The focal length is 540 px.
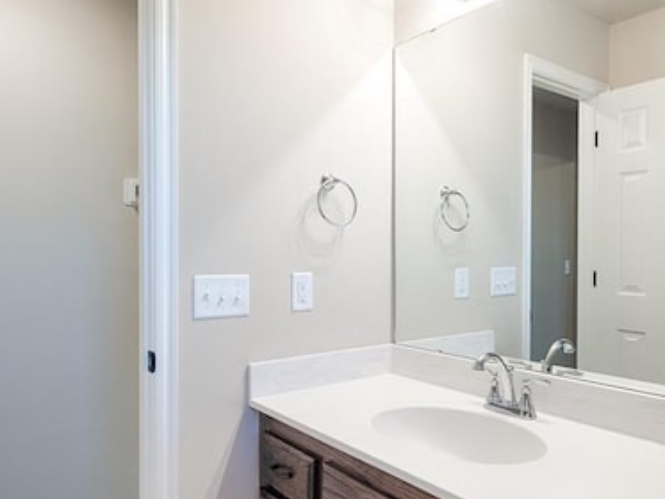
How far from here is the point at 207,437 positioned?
1.57 m

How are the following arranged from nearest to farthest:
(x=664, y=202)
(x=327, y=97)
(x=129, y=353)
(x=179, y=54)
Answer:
(x=664, y=202)
(x=179, y=54)
(x=327, y=97)
(x=129, y=353)

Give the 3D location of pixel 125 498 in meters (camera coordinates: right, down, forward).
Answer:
(-0.96, 1.16, 2.52)

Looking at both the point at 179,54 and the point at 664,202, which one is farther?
the point at 179,54

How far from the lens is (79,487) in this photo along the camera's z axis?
7.87 ft

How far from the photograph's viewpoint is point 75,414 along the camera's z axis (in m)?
2.40

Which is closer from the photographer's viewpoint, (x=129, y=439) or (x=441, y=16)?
(x=441, y=16)

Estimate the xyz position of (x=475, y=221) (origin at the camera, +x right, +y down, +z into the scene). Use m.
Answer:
(0.49, -0.09, 1.81)

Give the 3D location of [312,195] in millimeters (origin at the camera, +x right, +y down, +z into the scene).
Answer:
(-60, -175, 1782)

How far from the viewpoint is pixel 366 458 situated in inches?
46.1

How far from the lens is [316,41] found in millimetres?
1810

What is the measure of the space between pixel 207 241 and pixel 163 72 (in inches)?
18.5

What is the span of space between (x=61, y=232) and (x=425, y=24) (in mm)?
1707

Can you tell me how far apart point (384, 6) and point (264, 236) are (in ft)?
3.22

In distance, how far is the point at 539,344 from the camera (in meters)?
1.54

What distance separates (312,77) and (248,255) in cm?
63

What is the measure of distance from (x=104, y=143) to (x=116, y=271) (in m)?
0.57

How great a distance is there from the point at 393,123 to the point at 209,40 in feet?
2.31

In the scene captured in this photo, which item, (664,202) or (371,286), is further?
(371,286)

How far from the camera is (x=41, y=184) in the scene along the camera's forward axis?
7.68 feet

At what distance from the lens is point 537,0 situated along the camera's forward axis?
61.4 inches

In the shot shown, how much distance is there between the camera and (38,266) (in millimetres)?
2323

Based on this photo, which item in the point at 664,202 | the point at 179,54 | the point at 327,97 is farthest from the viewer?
the point at 327,97
